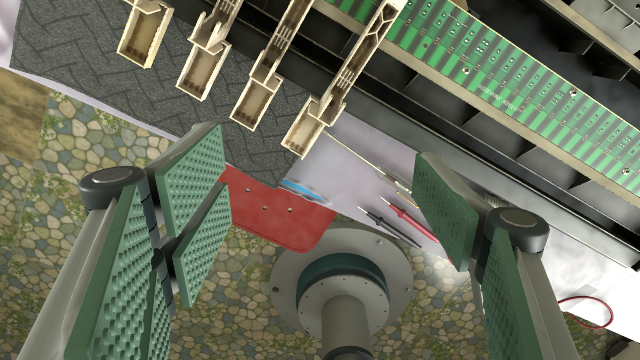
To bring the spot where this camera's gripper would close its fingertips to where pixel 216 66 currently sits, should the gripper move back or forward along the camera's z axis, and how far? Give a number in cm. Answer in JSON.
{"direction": "forward", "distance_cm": 9.3}

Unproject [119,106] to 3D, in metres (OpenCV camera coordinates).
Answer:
(-0.191, -0.070, 0.332)

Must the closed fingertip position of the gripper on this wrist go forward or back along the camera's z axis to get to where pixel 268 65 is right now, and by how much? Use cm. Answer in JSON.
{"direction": "forward", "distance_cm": 10.2}

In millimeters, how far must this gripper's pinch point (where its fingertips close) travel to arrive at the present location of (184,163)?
68

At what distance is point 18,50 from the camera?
31.0 centimetres

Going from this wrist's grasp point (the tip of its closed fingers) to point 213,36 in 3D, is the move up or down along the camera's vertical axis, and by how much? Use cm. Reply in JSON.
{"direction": "up", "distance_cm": 10.1}

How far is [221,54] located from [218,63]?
1.1 cm

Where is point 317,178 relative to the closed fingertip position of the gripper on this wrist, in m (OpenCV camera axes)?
(-0.003, -0.007, 0.197)

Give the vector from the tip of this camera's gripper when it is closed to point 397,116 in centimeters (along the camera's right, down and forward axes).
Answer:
(6.8, -6.1, 12.9)

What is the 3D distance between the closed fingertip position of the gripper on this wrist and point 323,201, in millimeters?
209

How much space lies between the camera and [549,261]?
0.423 metres

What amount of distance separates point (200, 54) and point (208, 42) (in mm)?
43

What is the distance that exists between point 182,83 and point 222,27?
6.3cm

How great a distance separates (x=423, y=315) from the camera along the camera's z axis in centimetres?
146.9

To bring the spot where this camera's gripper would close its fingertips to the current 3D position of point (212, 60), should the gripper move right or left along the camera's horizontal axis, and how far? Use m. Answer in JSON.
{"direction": "left", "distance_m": 0.085}

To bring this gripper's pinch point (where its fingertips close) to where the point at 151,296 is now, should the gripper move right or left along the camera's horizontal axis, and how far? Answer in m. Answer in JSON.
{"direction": "left", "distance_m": 0.055}

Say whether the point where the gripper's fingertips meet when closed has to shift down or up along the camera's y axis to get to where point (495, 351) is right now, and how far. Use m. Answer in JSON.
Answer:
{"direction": "down", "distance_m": 0.043}

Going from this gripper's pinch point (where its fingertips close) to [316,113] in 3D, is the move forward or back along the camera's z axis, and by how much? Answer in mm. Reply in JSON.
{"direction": "forward", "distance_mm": 87}

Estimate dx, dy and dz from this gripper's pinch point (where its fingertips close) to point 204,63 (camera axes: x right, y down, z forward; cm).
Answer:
(-9.2, -9.8, 10.1)

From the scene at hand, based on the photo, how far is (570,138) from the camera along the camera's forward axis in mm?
308
